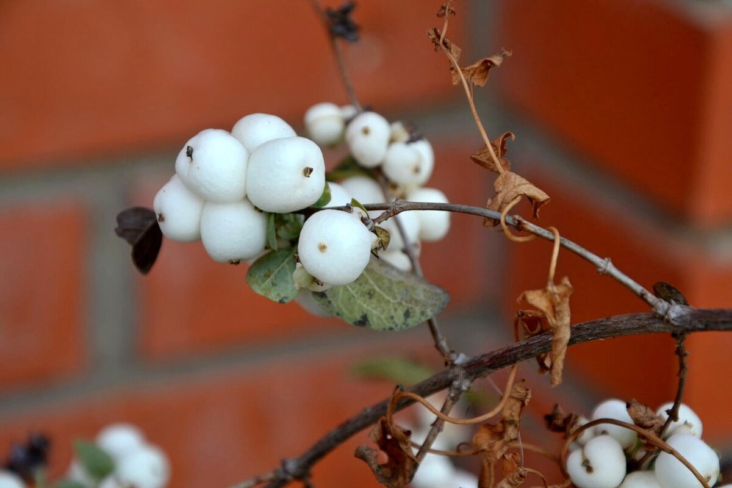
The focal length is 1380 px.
Width-wise, the single white berry near (285, 175) comes in at 1.1 centimetres.
In real life, the snowberry cluster near (296, 182) is about 4.4 centimetres long.
A string stretched from the snowberry cluster near (296, 182) to the single white berry near (285, 175) would measure 0.2 centimetres.
